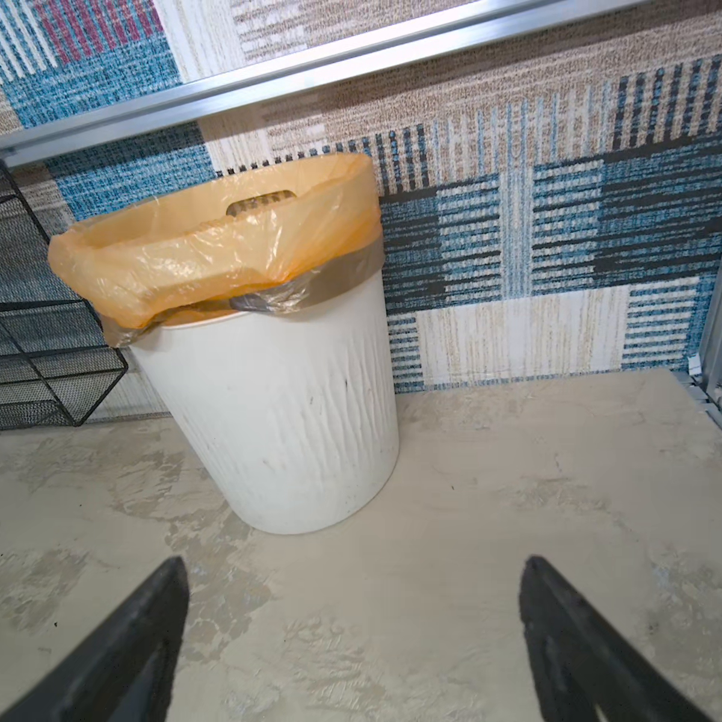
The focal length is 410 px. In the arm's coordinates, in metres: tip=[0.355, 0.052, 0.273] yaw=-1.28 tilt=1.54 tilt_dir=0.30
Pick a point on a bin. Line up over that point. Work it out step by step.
Bin: pixel (284, 407)
Spot straight below the gripper: below the image
Error right in the image ≈ -0.073 m
Error up in the image ≈ 0.212 m
Image right, in the arm's axes = (cos(yaw), sin(yaw)) = (cos(-1.28), sin(-1.28)) = (0.287, -0.958)
Image up, in the arm's axes = (-sin(yaw), cos(yaw)) = (0.958, 0.287)
Move = error right × image right + error up × image up = -0.073 × (0.287, -0.958) + 0.212 × (0.958, 0.287) = (0.182, 0.131) m
Target = tip + move = (0.355, 0.052) + (0.182, 0.131) = (0.537, 0.183) m
Distance to move = √(0.182² + 0.131²) = 0.224 m
Lined up before the move (within 0.02 m)? 0.224 ≥ 0.02, so no
